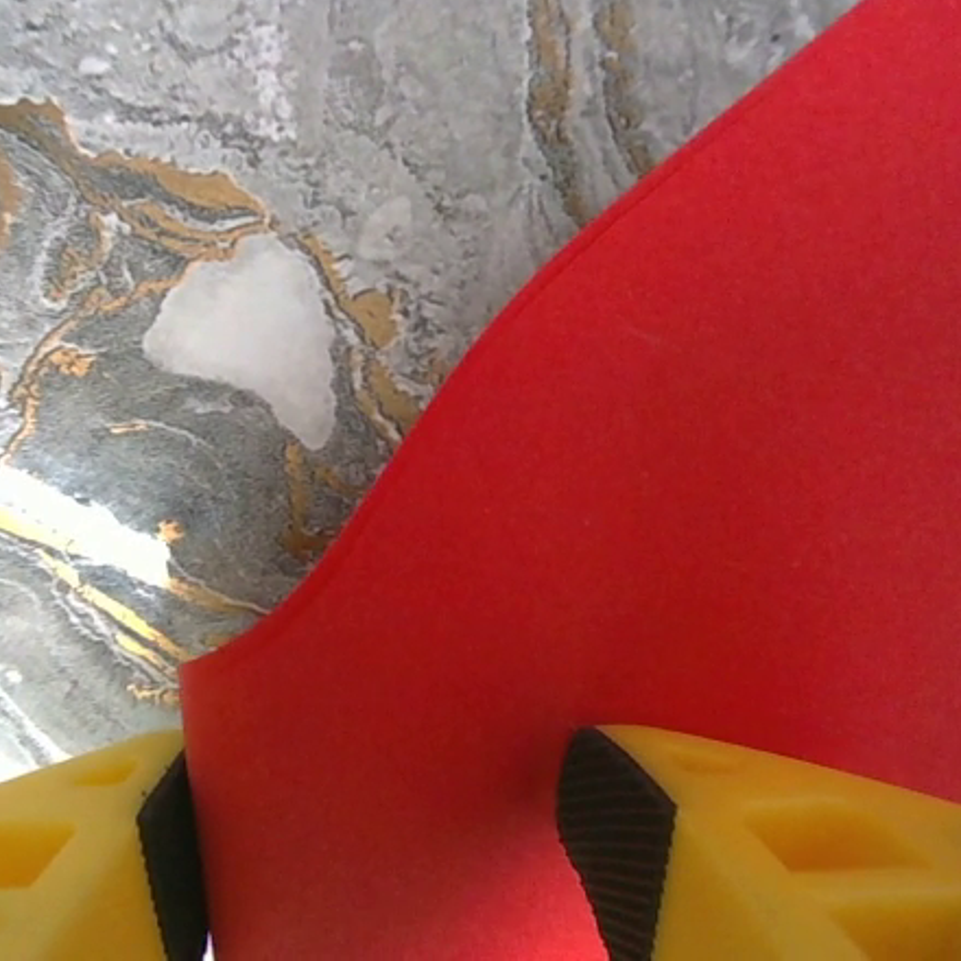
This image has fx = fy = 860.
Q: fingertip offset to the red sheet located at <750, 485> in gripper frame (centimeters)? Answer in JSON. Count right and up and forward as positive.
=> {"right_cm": 3, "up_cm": 3, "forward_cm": 0}
